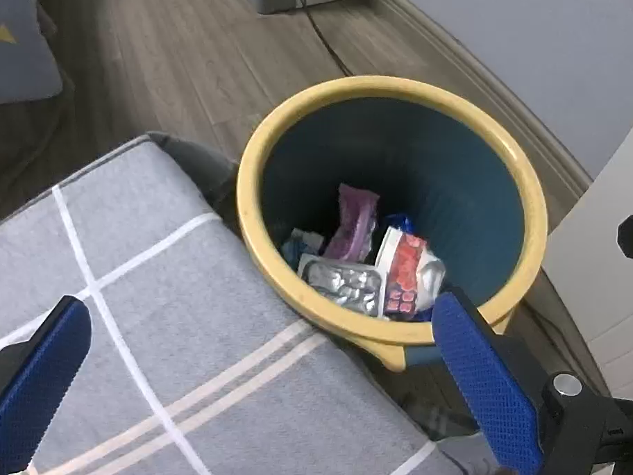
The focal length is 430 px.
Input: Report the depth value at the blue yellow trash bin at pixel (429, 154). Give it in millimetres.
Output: 432mm.
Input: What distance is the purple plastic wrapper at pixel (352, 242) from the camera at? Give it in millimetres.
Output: I'd say 459mm.
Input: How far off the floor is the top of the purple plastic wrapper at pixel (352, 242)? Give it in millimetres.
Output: Its top is 133mm up.
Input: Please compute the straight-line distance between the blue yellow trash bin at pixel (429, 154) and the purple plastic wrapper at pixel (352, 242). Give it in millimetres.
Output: About 128mm, straight-line.
